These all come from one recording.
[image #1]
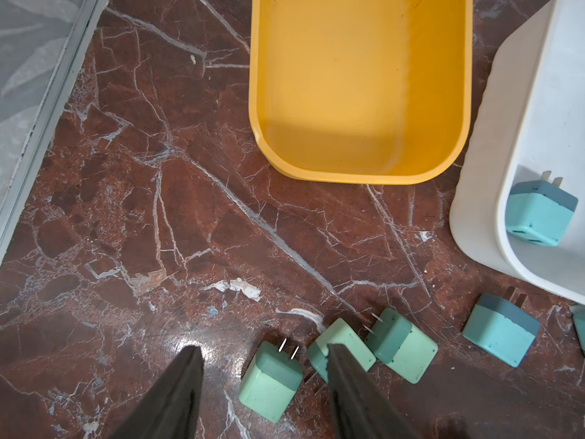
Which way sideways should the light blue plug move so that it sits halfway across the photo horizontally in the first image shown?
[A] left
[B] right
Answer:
A
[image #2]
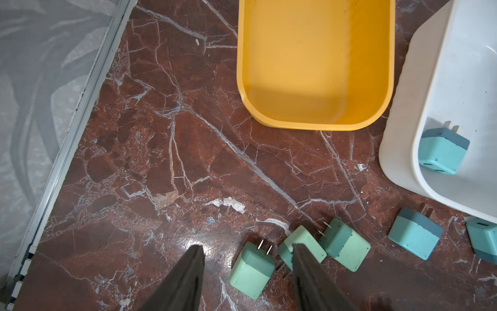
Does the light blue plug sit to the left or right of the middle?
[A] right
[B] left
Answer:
A
